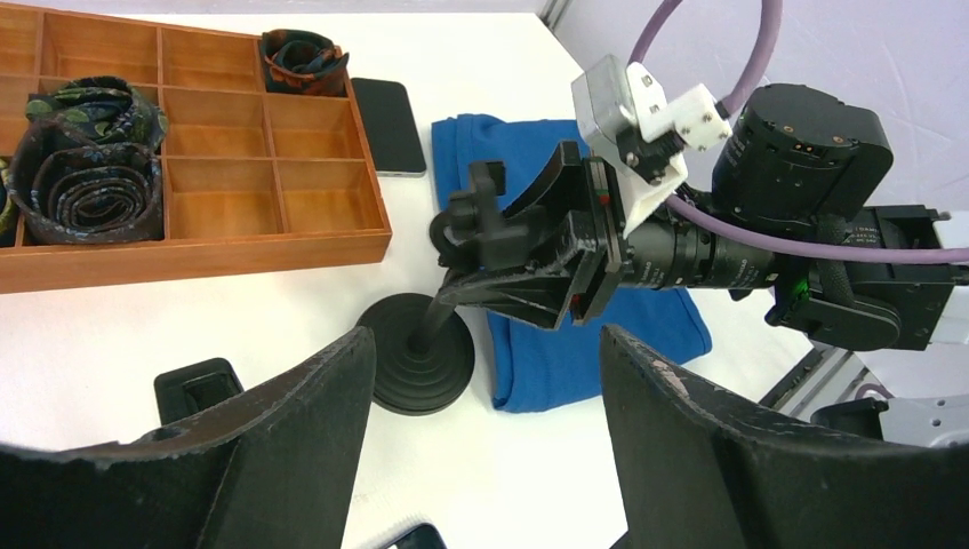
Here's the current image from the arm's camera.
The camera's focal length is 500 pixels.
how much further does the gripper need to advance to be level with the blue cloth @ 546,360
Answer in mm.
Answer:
148
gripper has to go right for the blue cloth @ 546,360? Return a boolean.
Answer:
true
